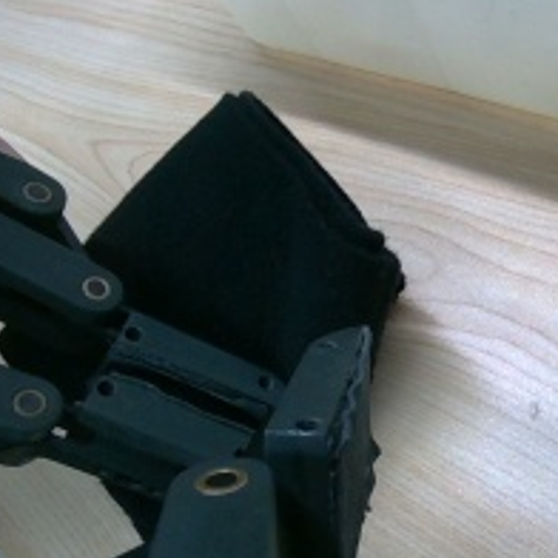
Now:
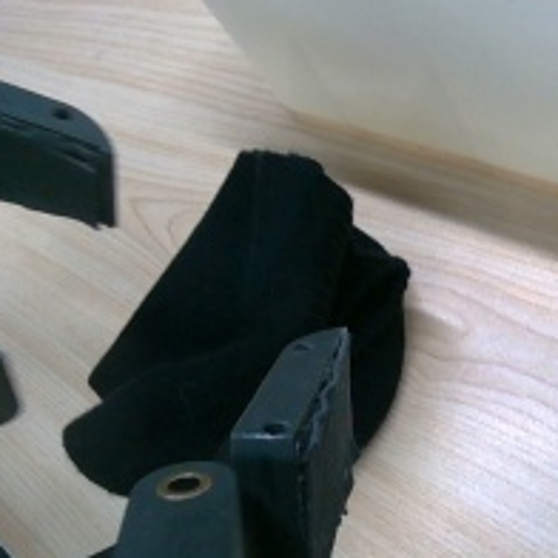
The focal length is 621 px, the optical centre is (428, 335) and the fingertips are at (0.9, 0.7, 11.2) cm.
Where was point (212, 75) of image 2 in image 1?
[179, 11]
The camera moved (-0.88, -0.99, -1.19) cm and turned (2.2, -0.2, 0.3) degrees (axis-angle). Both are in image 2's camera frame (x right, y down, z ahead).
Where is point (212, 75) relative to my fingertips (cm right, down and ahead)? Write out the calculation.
In image 1: (179, 11)
Lens distortion: small
With the camera's turn undone = (179, 11) rotated by (-2.2, 0.2, -0.3) degrees = (185, 42)
Disparity in y = 42 - 75 = -33 px
Pixels from centre = 42 - 335 = -293 px
Depth = (focal length * move down - pixels from centre * move ahead) / disparity = (621 * (-0.99) - (-293) * (-1.19)) / (-33) = (-614.79 - 348.67) / (-33) = -963.46 / (-33) = 29.2 cm
Right of the camera ~ -10.3 cm
Down from the camera ~ -12.3 cm
Offset = (right, down, depth) - fingertips = (-10.3, -12.3, 29.2) - (0.9, 0.7, 11.2) = (-11.2, -13.0, 18.0) cm
Between the fingers? no
